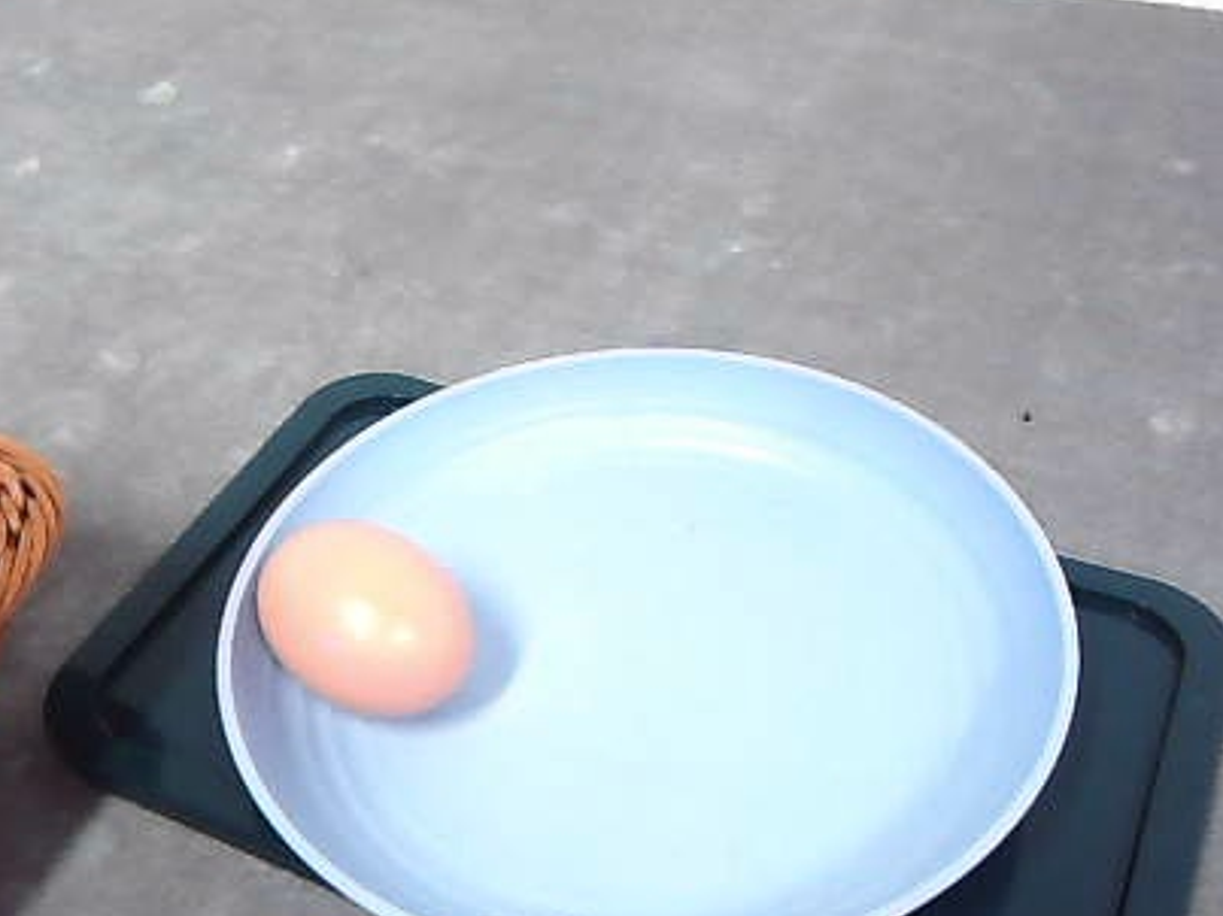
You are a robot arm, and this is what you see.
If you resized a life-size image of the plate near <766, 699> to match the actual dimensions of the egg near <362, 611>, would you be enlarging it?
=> no
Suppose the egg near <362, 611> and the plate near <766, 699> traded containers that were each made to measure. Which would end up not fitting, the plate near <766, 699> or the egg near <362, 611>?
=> the plate
